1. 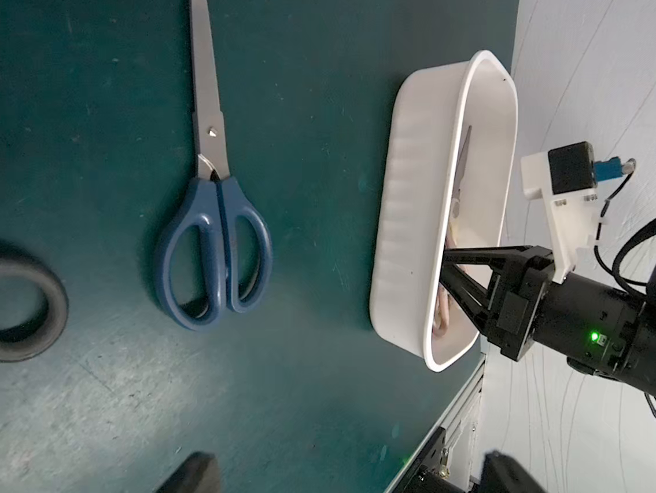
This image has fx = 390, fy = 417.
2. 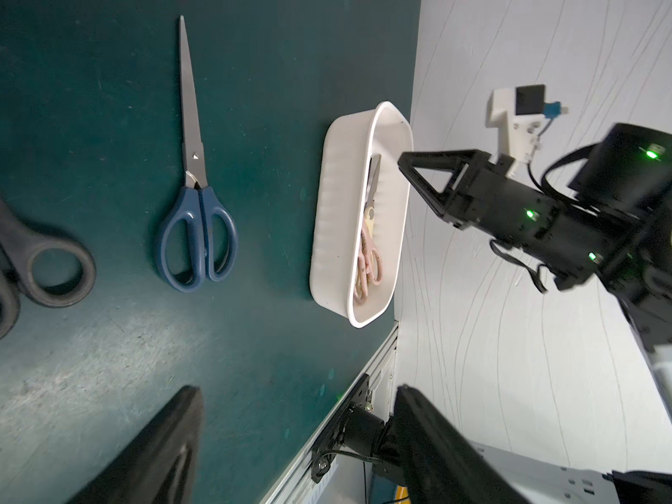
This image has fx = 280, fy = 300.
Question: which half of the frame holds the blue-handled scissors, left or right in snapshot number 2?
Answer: left

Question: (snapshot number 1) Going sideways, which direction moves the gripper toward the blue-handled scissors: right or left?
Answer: left

